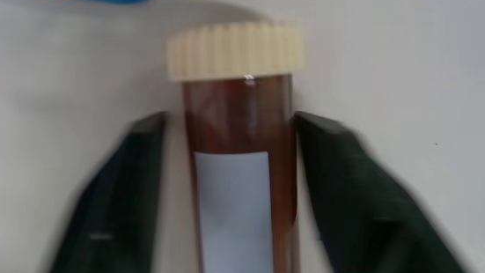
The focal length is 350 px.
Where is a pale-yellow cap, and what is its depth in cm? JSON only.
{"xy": [235, 50], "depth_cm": 8.1}
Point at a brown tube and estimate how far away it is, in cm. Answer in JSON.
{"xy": [240, 185], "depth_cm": 8.5}
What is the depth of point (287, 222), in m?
0.09
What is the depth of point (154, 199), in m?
0.09
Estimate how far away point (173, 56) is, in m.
0.09
